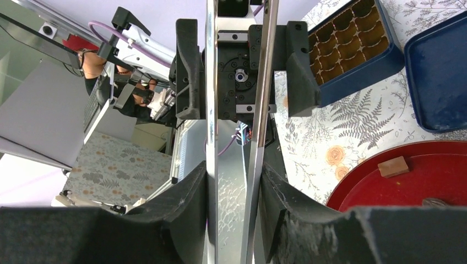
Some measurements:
### Would a gripper starting at the left edge of the image have less or more risk of hitting the red plate near (435,180) than one at the right edge?
less

### Would the tray near (435,50) mostly fit inside a crop of the image's right half?
yes

